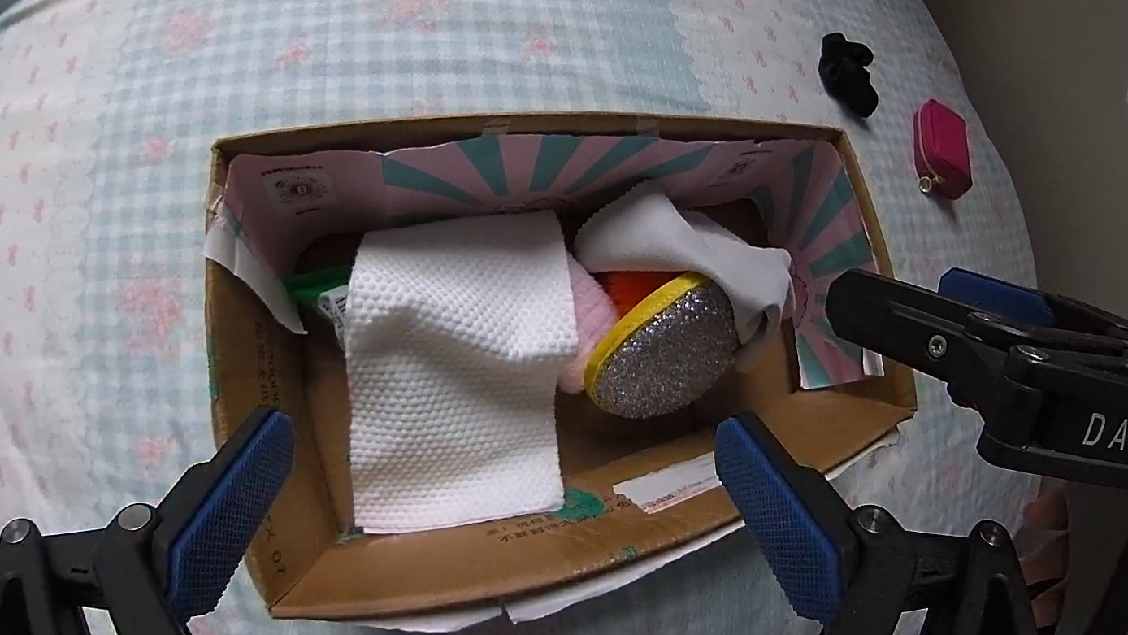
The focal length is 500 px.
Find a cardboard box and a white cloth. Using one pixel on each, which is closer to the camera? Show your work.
Cardboard box: pixel (314, 570), depth ≈ 16.0 cm
White cloth: pixel (458, 324), depth ≈ 19.6 cm
Compare the depths: 16.0 < 19.6
Answer: cardboard box
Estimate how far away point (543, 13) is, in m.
0.33
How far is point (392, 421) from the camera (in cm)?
20.0
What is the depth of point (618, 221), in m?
0.23
